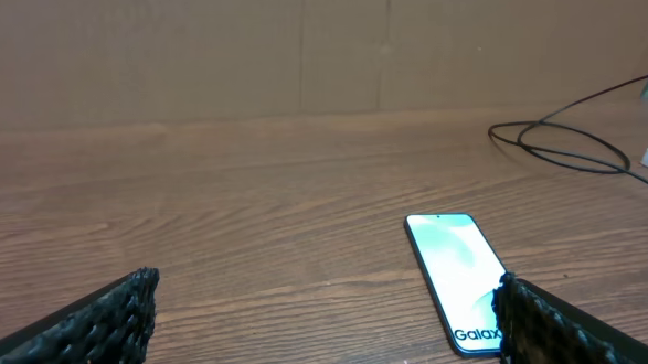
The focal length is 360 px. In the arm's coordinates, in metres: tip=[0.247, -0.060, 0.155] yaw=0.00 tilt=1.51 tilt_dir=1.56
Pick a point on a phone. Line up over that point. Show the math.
Phone: at (461, 268)
Where the gripper would land: below the picture
Gap right in the picture ≈ 0.129 m
Gap up in the picture ≈ 0.169 m
Picture right, in the arm's axes = (cos(yaw), sin(yaw)) = (cos(0.00), sin(0.00)) = (1.000, 0.000)
Picture up, in the arm's axes = (-sin(yaw), cos(yaw)) = (0.000, 1.000)
Move = gap right · picture right + gap up · picture up = 0.129 · (1.000, 0.000) + 0.169 · (0.000, 1.000) = (0.129, 0.169) m
Target = tip + move = (0.247, -0.060) + (0.129, 0.169) = (0.376, 0.109) m
Distance to move = √(0.129² + 0.169²) = 0.213 m
Lined up to begin with (within 0.02 m)? 0.213 ≥ 0.02, so no
